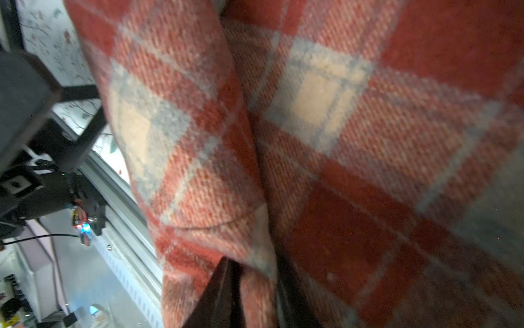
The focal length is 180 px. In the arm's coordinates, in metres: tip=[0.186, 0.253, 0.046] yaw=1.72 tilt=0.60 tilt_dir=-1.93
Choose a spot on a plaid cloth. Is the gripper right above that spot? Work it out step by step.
Plaid cloth: pixel (319, 128)
Spot straight below the gripper: (257, 267)
Error right in the picture ≈ 0.024 m
Error up in the picture ≈ 0.066 m
Picture right, in the arm's axes = (cos(yaw), sin(yaw)) = (cos(1.72), sin(1.72)) = (-0.149, 0.989)
Picture up, in the arm's axes = (-sin(yaw), cos(yaw)) = (-0.989, -0.149)
Move = error right × picture right + error up × picture up = 0.024 × (-0.149, 0.989) + 0.066 × (-0.989, -0.149) = (-0.069, 0.014) m
Target = tip + move = (0.186, 0.253) + (-0.069, 0.014) = (0.117, 0.267) m
Distance to move = √((-0.069)² + 0.014²) = 0.070 m
Lined up (within 0.02 m)? 0.070 ≥ 0.02, so no
